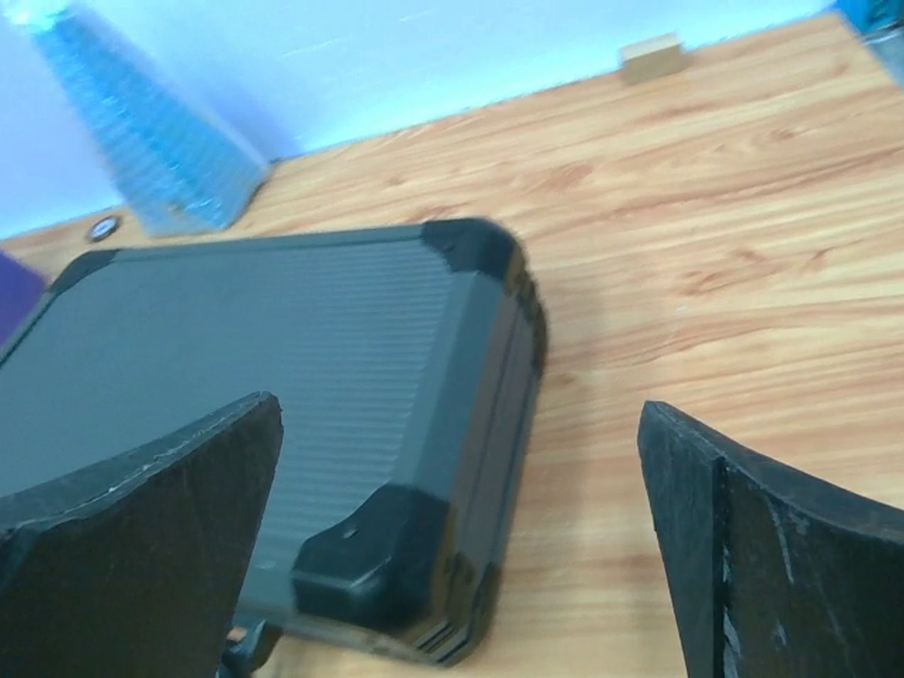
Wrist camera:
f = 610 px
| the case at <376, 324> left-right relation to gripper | left |
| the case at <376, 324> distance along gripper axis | 4.3 in |
